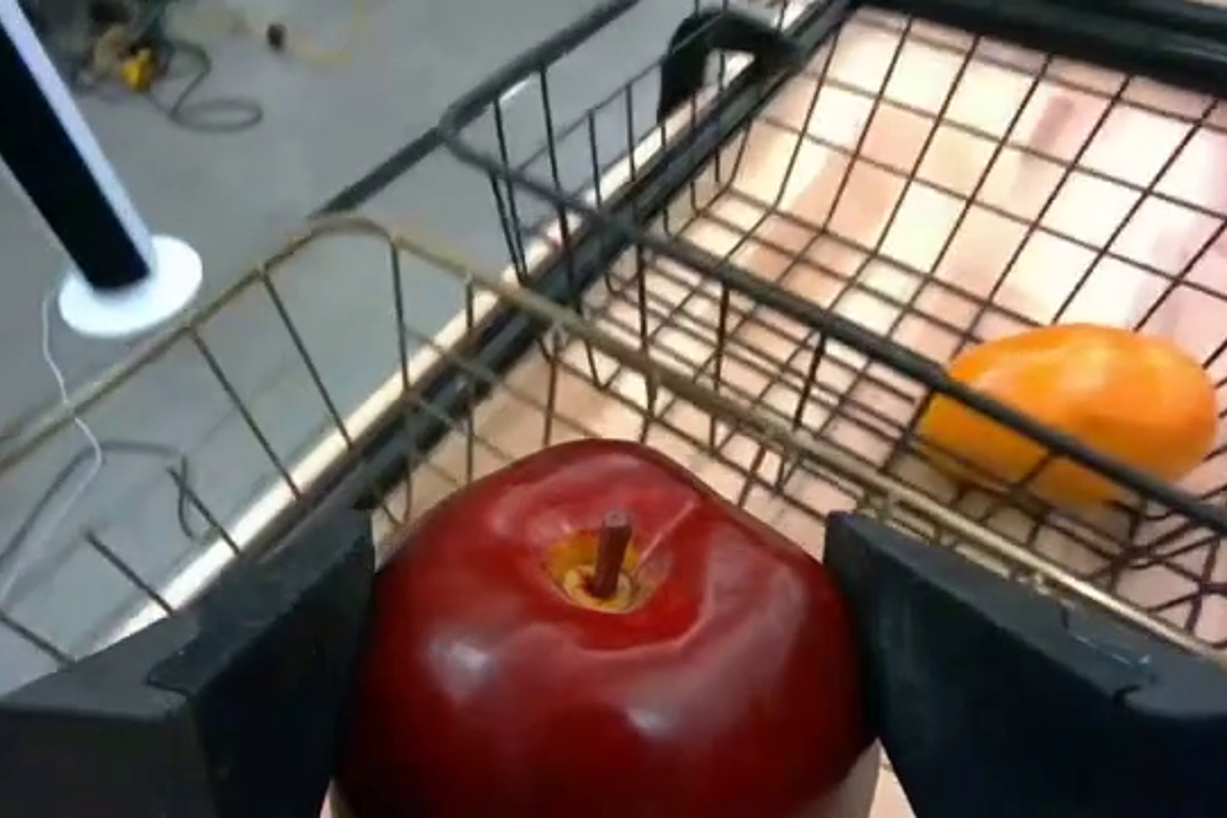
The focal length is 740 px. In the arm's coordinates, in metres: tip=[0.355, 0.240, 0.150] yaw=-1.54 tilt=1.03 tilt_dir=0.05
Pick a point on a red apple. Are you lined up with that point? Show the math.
Red apple: pixel (612, 655)
Spot straight below the gripper: (604, 543)
Offset right in the image ~ -0.002 m
Offset up in the image ~ -0.024 m
Image right, in the arm's axes = (cos(yaw), sin(yaw)) = (cos(-1.54), sin(-1.54)) = (0.031, -1.000)
Image up, in the arm's axes = (-sin(yaw), cos(yaw)) = (1.000, 0.031)
Move = offset right * image right + offset up * image up = -0.002 * (0.031, -1.000) + (-0.024) * (1.000, 0.031) = (-0.024, 0.001) m
Target = tip + move = (0.355, 0.240) + (-0.024, 0.001) = (0.331, 0.241) m
Length of the move = sqrt((-0.024)**2 + 0.001**2) = 0.024 m
Lined up (within 0.02 m)? 0.024 >= 0.02, so no
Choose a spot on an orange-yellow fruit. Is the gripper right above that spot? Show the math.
Orange-yellow fruit: pixel (1103, 382)
Spot straight below the gripper: (604, 543)
Offset right in the image ~ 0.172 m
Offset up in the image ~ 0.104 m
Image right, in the arm's axes = (cos(yaw), sin(yaw)) = (cos(-1.54), sin(-1.54)) = (0.031, -1.000)
Image up, in the arm's axes = (-sin(yaw), cos(yaw)) = (1.000, 0.031)
Move = offset right * image right + offset up * image up = 0.172 * (0.031, -1.000) + 0.104 * (1.000, 0.031) = (0.109, -0.169) m
Target = tip + move = (0.355, 0.240) + (0.109, -0.169) = (0.464, 0.071) m
Length of the move = sqrt(0.109**2 + (-0.169)**2) = 0.201 m
Lined up (within 0.02 m)? 0.201 >= 0.02, so no
